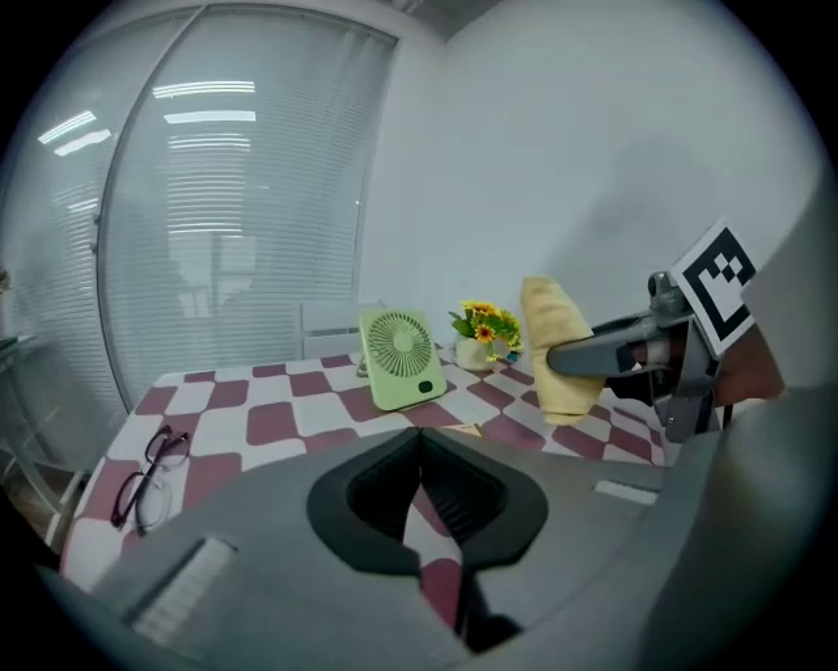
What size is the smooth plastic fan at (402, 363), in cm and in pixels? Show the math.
True span: about 15.8 cm
Edge pixels: (390, 309), (412, 405)
Span in pixels = sqrt((412 - 390)^2 + (405 - 309)^2) = 98 px
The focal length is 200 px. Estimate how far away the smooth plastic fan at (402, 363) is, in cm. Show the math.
Distance from the camera = focal length * true span / span in pixels = 200 * 15.8 / 98 = 32.2 cm
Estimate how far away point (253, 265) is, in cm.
54.6
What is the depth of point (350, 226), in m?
0.693
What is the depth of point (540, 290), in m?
0.169
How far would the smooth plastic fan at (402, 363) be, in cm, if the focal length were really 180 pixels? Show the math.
Distance from the camera = focal length * true span / span in pixels = 180 * 15.8 / 98 = 29.0 cm
